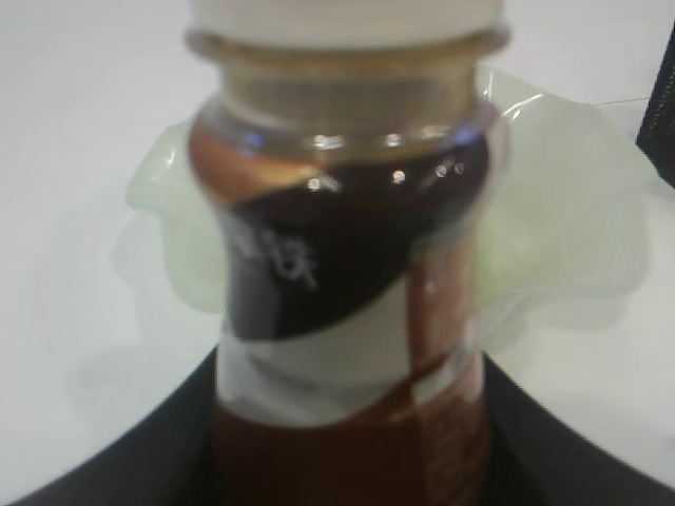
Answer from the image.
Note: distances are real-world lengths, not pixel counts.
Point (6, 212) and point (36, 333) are 11.6 cm apart.
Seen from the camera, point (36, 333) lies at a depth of 23.0 cm.
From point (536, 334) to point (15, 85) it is 48.6 cm.
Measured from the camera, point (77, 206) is 31.0 cm away.
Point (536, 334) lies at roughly 21.5 cm from the camera.
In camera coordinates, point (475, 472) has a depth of 9.3 cm.
